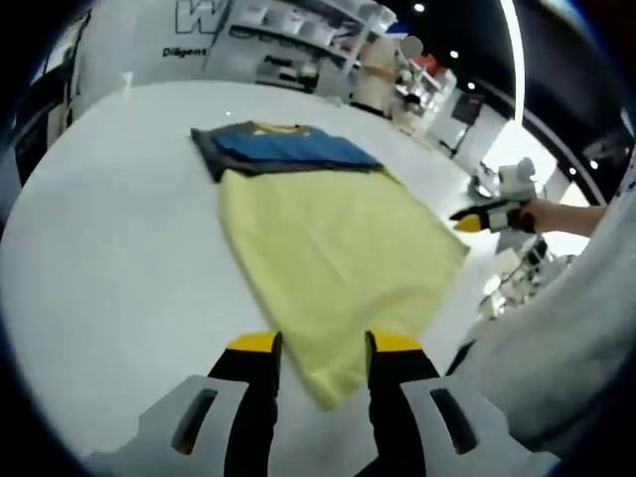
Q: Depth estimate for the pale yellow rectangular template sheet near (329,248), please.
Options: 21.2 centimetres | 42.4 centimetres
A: 21.2 centimetres
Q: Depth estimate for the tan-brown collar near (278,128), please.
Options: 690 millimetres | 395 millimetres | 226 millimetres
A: 395 millimetres
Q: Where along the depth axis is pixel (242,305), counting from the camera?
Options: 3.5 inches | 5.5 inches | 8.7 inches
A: 5.5 inches
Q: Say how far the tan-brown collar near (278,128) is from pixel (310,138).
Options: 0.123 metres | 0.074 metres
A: 0.074 metres
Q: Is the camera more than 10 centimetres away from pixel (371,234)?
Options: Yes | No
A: Yes
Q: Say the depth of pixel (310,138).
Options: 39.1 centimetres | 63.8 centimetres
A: 39.1 centimetres
